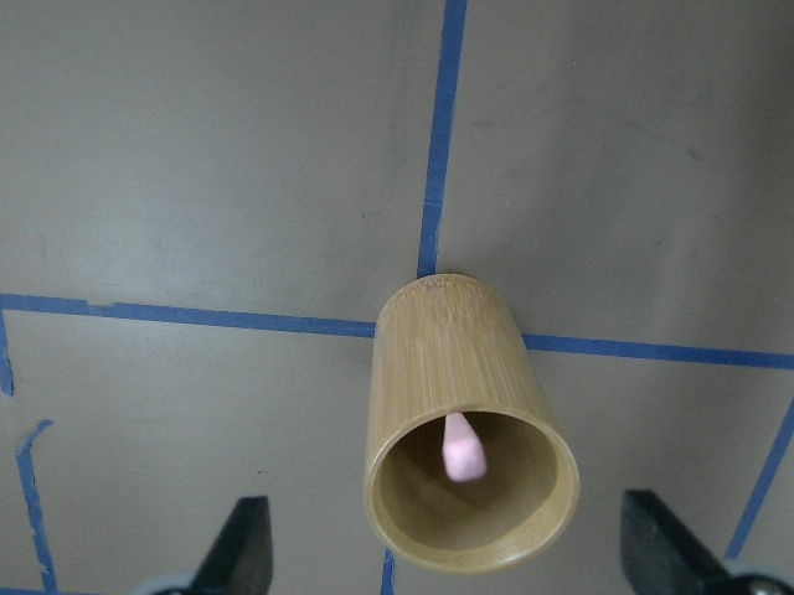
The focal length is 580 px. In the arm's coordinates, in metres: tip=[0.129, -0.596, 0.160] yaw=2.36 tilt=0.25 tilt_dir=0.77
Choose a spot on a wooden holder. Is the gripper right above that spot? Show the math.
Wooden holder: pixel (450, 352)
Where the gripper would land: (432, 405)
Offset right in the image ≈ 0.009 m
Offset up in the image ≈ 0.006 m
Image right, in the arm's axes = (cos(yaw), sin(yaw)) = (cos(2.36), sin(2.36)) = (-0.710, 0.704)
Image up, in the arm's axes = (-sin(yaw), cos(yaw)) = (-0.704, -0.710)
Move = offset right × image right + offset up × image up = 0.009 × (-0.710, 0.704) + 0.006 × (-0.704, -0.710) = (-0.011, 0.002) m
Goal = tip + move = (0.129, -0.596) + (-0.011, 0.002) = (0.118, -0.594) m
Distance to move = √((-0.011)² + 0.002²) = 0.011 m
Lined up (within 0.02 m)? 0.011 < 0.02, so yes
